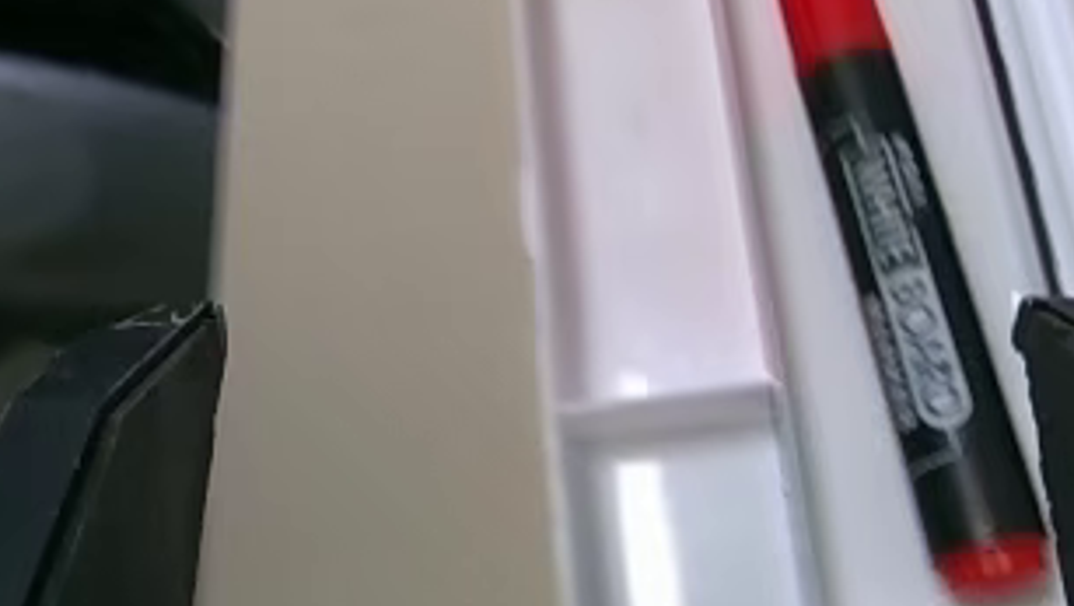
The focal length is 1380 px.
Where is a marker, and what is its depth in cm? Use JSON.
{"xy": [981, 527], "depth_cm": 20.5}
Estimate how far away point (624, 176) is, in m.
0.26
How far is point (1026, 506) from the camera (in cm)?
20.6
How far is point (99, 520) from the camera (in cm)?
9.0
